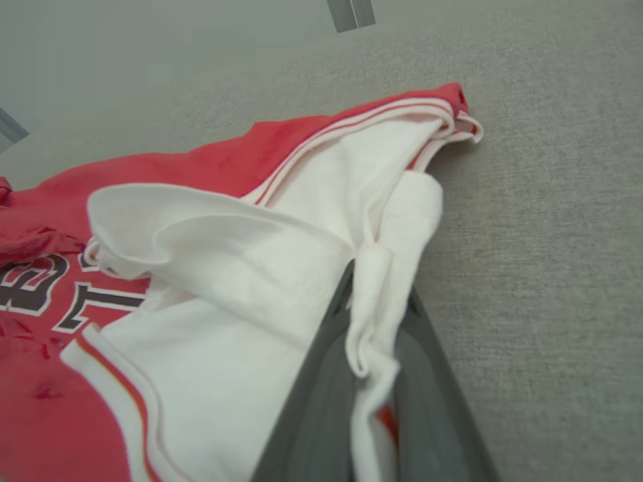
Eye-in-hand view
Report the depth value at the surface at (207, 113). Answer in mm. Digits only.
272
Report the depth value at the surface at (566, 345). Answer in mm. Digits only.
87
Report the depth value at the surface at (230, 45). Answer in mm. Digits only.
682
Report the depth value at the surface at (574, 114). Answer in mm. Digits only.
133
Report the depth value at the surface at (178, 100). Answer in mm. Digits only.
324
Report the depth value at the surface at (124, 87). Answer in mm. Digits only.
823
